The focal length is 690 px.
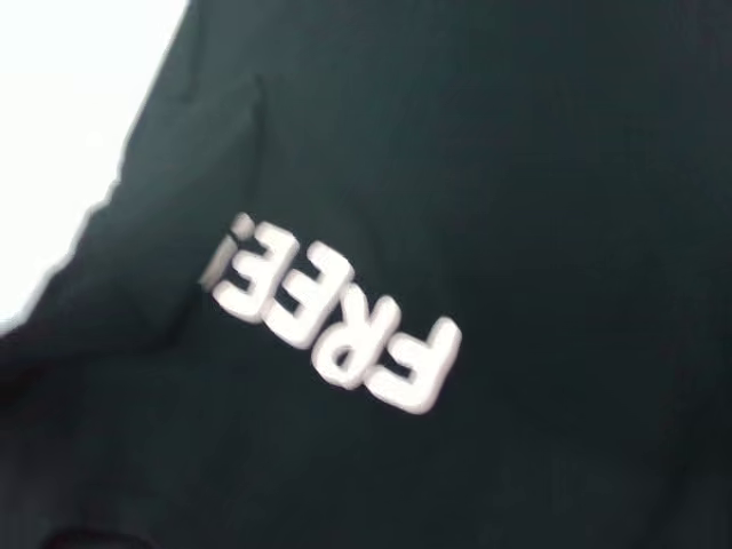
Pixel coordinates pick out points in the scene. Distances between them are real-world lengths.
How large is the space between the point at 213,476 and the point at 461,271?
0.164m

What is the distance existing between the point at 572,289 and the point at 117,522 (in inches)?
10.32

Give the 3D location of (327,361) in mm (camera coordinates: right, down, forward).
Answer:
(-23, 44, 355)

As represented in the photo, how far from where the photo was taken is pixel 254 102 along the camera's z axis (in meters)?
0.461

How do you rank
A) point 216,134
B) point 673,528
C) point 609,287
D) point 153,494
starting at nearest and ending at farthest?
point 673,528 → point 609,287 → point 153,494 → point 216,134

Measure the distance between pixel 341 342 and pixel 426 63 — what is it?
0.175 meters

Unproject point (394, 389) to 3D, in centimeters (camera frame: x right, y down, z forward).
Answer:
(1.0, 5.5, 33.3)

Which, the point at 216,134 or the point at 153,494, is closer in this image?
the point at 153,494

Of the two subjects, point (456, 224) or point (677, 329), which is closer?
point (677, 329)

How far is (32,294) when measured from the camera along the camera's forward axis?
1.574 ft

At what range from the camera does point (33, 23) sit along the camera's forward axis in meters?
0.631

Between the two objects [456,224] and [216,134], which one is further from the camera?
[216,134]

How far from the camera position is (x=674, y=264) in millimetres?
301

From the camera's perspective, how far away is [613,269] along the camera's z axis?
1.022 feet

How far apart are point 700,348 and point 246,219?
0.857ft

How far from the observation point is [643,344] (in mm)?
293

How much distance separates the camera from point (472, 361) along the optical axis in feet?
1.055

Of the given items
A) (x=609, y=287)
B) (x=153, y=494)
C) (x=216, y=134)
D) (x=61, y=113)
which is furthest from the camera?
(x=61, y=113)

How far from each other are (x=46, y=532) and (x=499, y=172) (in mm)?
311

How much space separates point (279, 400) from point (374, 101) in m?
0.186

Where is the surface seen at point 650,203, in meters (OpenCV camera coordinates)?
(0.126, -0.033, 0.317)

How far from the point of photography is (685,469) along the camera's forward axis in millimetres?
266

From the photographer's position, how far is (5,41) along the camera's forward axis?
2.106 ft
